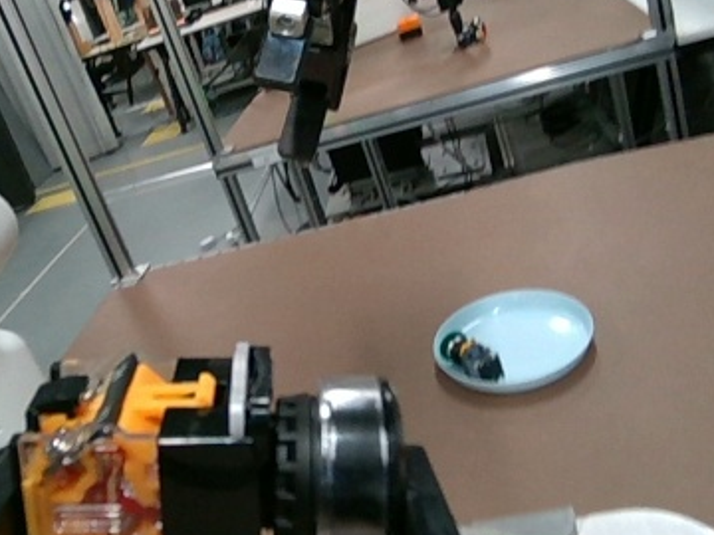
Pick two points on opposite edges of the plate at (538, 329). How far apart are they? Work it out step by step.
Physical size ≈ 18.6 cm
Edge pixels: (435, 361), (591, 322)
Size in pixels = √((591 − 435)² + (361 − 322)²) = 161 px
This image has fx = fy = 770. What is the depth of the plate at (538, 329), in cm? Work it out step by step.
Depth = focal length × physical size / size in pixels = 770 × 18.6 / 161 = 89.0 cm
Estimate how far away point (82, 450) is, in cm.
12.9
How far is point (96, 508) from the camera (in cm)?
13.1
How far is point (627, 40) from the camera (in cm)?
190.2
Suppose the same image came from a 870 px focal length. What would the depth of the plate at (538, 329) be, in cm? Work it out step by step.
Depth = focal length × physical size / size in pixels = 870 × 18.6 / 161 = 100.5 cm
